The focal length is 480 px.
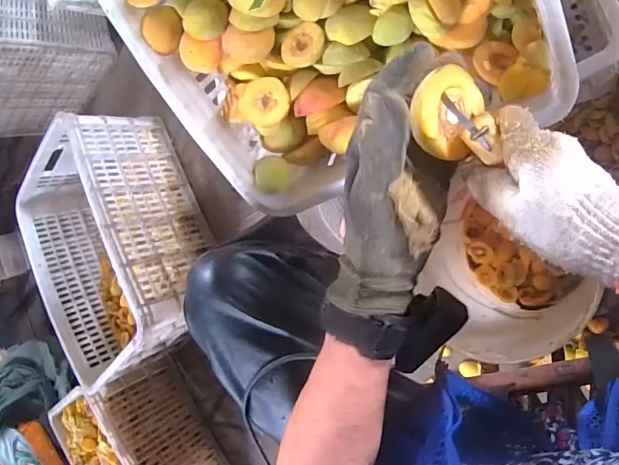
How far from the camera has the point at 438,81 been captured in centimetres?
27.5

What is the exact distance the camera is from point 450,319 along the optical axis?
0.332 m

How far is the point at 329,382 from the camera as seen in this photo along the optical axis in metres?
0.317

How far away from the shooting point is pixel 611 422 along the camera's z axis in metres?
0.305

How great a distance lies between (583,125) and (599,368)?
346 millimetres

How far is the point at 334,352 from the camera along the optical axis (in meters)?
0.317

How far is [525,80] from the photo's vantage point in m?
0.367

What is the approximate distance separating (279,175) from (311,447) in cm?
28.9

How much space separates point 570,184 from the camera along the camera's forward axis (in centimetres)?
23.3

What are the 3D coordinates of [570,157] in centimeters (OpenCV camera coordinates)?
(14.7, -4.7, 24.2)

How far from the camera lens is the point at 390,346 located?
309 millimetres

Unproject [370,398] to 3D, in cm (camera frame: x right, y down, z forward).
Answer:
(4.1, 11.8, 32.4)

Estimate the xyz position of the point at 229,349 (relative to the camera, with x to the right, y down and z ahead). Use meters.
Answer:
(-0.077, 0.103, 0.426)

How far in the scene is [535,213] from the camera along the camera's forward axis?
24.5 centimetres
